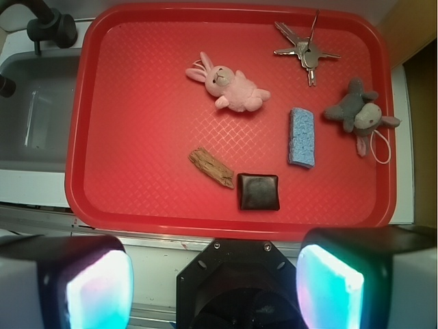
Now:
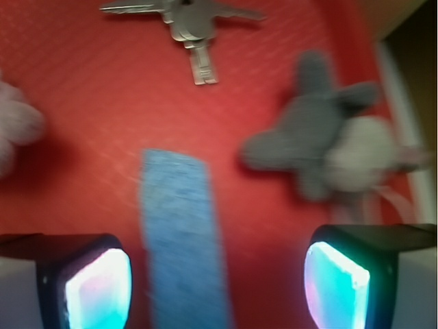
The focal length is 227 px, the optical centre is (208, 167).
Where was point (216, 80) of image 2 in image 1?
[316, 84]
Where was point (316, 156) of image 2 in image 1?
[352, 115]
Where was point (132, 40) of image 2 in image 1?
[285, 65]
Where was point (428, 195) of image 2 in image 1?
[411, 144]
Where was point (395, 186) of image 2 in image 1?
[386, 132]
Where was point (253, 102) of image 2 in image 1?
[331, 94]
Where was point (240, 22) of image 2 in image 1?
[329, 58]
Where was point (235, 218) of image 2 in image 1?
[318, 136]
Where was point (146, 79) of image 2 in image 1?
[289, 82]
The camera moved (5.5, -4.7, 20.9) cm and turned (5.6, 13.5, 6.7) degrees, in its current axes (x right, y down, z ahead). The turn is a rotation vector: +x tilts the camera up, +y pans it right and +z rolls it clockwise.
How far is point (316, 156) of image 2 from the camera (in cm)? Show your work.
In image 1: (352, 115)
Lens distortion: too large to triangulate
Depth by eye: about 9.5 cm
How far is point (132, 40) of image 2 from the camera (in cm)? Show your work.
In image 1: (285, 65)
Lens distortion: too large to triangulate
Depth by eye: about 11.5 cm
